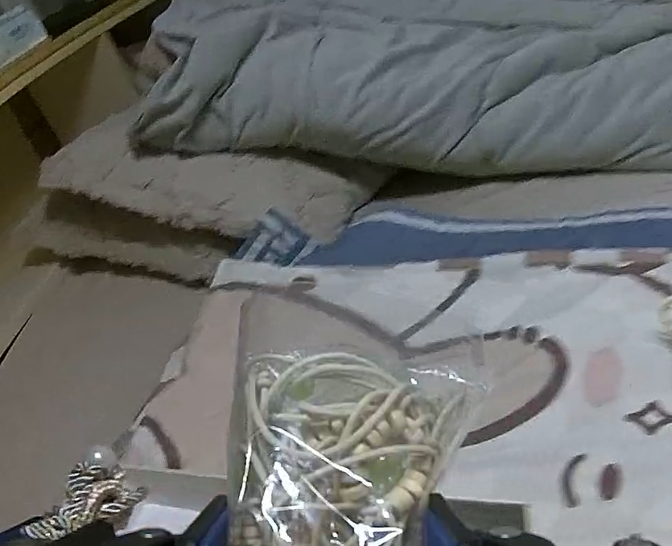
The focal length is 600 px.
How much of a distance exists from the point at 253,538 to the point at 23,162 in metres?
1.120

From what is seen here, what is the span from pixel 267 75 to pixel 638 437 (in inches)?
20.20

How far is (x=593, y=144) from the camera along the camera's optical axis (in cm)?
57.9

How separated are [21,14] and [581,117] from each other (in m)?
0.894

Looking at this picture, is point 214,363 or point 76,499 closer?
point 76,499

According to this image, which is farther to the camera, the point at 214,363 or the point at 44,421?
the point at 44,421

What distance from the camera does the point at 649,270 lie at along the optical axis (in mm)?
426

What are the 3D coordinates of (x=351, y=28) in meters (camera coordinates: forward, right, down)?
(0.689, 0.019, -0.299)

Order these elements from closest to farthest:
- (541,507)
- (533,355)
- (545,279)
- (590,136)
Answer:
(541,507), (533,355), (545,279), (590,136)

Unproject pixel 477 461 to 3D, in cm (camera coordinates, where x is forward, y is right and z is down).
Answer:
(37.5, 9.4, 12.3)

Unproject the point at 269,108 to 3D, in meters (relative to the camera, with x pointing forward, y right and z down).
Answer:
(0.639, -0.072, -0.181)

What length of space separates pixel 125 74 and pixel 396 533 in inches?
40.18

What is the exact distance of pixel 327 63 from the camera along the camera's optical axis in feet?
2.090

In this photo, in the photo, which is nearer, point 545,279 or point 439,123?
point 545,279

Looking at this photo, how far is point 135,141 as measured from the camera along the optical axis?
66.7 cm

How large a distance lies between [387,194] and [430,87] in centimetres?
16.7

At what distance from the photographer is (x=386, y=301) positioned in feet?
1.703

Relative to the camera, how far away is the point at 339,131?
0.637 metres

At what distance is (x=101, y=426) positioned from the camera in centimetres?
55.8

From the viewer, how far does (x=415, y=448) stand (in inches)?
5.26

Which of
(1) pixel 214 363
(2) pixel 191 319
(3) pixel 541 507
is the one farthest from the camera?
(2) pixel 191 319

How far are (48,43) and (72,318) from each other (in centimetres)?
46.2

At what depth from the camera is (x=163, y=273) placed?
744 millimetres
